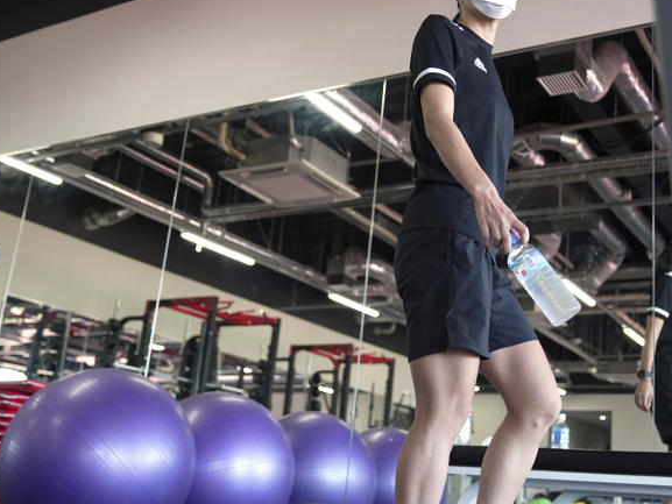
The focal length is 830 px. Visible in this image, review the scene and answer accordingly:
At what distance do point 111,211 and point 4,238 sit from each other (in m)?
1.08

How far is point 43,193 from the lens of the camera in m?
5.71

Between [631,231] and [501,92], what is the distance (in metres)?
1.87

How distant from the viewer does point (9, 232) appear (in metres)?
5.90

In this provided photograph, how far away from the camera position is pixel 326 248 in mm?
4609

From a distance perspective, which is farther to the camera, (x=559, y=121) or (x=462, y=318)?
(x=559, y=121)

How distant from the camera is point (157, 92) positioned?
5.17m

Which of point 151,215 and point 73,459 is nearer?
point 73,459

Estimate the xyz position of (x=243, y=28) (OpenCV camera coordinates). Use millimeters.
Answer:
(-533, -1295, 4853)

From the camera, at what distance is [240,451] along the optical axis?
294 centimetres

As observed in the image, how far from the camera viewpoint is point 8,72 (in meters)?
6.01

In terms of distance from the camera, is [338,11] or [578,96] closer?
[578,96]

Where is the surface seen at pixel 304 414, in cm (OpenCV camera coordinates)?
(-14, 75, 379)

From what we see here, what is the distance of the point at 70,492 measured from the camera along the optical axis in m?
2.38

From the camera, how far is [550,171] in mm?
3846

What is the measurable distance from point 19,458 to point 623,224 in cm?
258

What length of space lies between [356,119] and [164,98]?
137 centimetres

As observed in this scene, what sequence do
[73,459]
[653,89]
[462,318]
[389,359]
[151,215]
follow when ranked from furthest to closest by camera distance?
[151,215], [389,359], [653,89], [73,459], [462,318]

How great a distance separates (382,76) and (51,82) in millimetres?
2672

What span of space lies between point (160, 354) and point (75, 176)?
135 cm

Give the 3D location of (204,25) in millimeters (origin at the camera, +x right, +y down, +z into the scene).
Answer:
(-796, -1373, 5067)

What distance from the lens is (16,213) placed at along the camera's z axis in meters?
5.85

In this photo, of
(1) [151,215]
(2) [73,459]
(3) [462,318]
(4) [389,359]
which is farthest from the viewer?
(1) [151,215]
